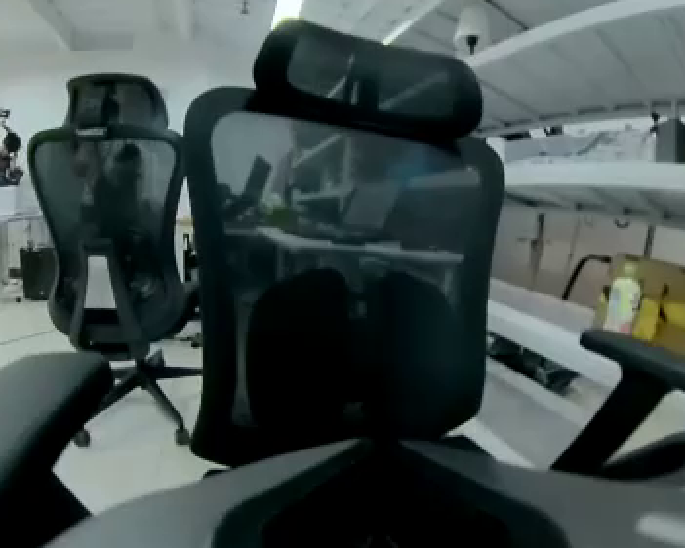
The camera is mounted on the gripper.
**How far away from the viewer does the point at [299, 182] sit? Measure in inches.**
approximately 15.0 in

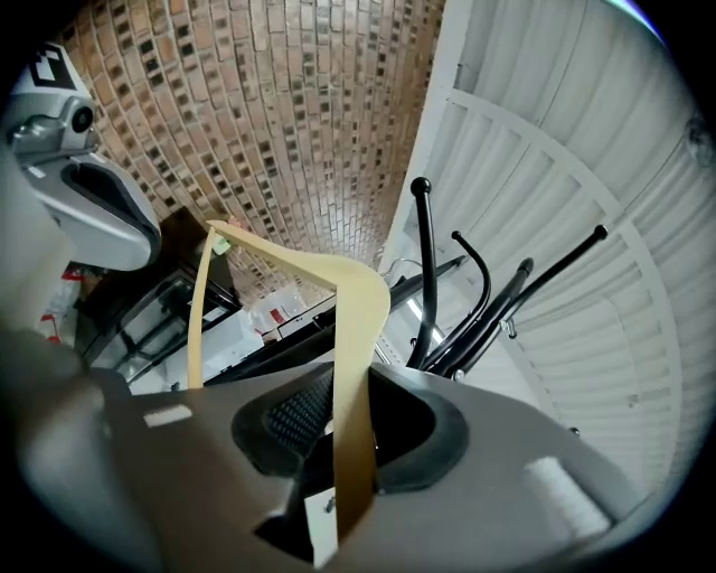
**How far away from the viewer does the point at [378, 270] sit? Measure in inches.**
approximately 92.7 in

